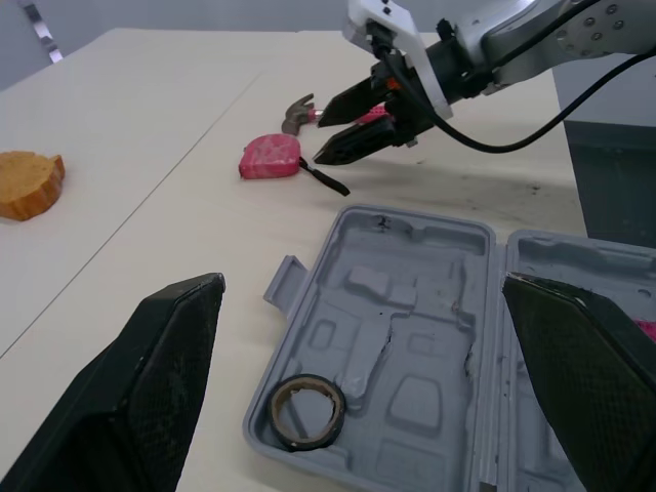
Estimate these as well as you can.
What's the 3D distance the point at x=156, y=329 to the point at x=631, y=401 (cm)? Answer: 7.5
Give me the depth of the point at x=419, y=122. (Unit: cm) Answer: 30.9
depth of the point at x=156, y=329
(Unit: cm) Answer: 6.7
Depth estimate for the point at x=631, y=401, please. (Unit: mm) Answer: 61
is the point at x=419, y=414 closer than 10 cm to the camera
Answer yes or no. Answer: no
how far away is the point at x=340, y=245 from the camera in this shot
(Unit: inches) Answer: 12.4
